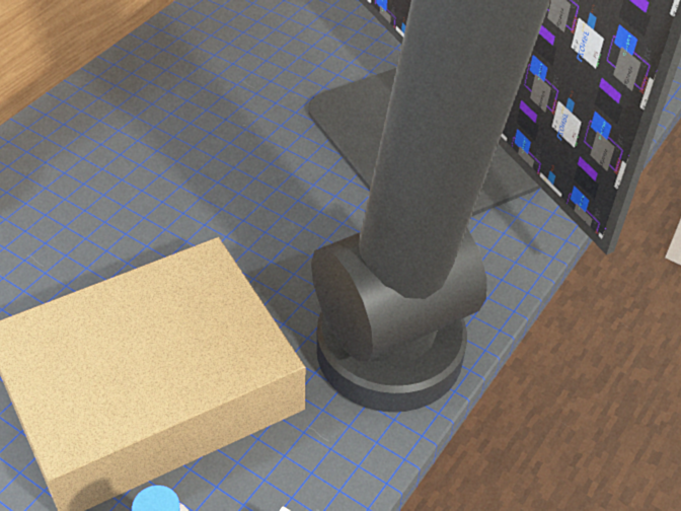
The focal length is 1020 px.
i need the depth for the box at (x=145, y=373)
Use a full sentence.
From the viewpoint of this photo, the box at (x=145, y=373) is 771 millimetres away.
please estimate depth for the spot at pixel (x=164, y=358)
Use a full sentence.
Relative to the camera, the spot at pixel (x=164, y=358) sits at a depth of 781 millimetres.
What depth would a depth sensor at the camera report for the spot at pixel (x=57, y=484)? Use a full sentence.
The spot at pixel (x=57, y=484) sits 716 millimetres from the camera.
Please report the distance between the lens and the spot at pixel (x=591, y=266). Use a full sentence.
The z-distance from the camera to the spot at pixel (x=591, y=266) is 2116 millimetres.
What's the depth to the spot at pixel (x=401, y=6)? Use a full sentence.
The spot at pixel (x=401, y=6) is at a depth of 975 millimetres.
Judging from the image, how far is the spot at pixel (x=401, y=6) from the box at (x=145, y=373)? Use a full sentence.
The vector from the spot at pixel (x=401, y=6) to the box at (x=145, y=373) has a length of 436 millimetres.
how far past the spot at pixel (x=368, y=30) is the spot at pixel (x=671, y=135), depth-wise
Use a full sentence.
How much farther the spot at pixel (x=671, y=135) is than the spot at pixel (x=368, y=30) from the camera: 1229 millimetres.
